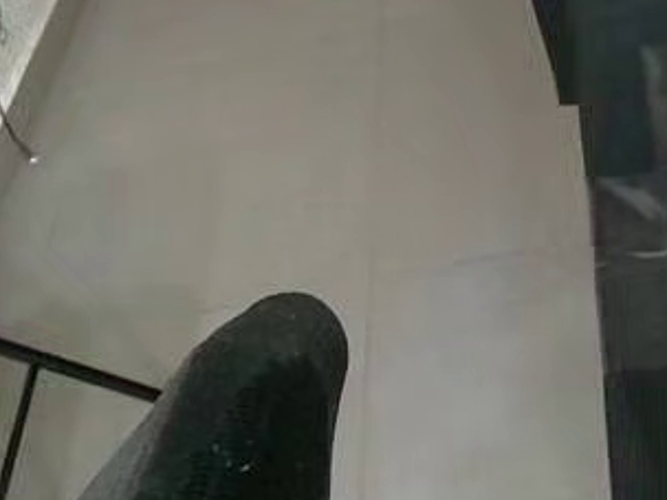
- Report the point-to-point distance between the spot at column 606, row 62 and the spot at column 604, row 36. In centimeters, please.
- 1.2 cm
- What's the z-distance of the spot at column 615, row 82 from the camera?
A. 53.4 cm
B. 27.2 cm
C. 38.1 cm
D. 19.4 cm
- B. 27.2 cm
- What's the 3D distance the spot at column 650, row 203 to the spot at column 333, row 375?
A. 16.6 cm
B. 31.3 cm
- A. 16.6 cm
